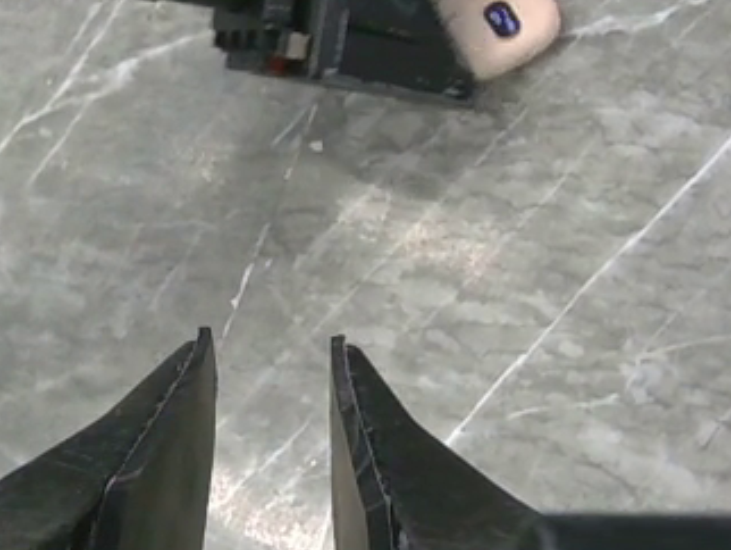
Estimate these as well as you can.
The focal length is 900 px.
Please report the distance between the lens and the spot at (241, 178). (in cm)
The camera is 44.1cm from the spot at (241, 178).
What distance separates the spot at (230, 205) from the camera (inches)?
Looks like 17.3in.
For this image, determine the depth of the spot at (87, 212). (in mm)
It's roughly 461mm from the lens.
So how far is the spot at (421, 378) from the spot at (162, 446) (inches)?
They're about 12.1in apart.
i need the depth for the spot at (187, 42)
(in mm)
It's roughly 462mm from the lens.
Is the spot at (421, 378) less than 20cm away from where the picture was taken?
No.
